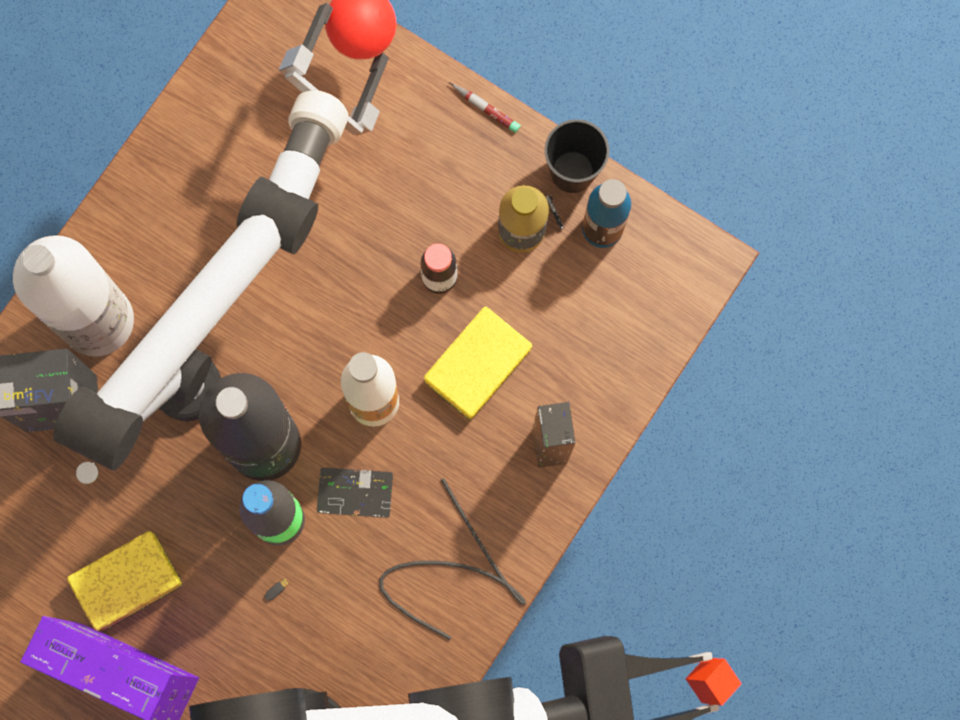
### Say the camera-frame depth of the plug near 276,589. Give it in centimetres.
215 cm

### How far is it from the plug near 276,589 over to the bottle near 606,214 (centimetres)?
58 cm

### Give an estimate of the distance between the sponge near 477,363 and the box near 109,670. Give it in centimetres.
56 cm

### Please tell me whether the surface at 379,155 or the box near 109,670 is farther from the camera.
the surface at 379,155

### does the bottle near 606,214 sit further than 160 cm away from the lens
yep

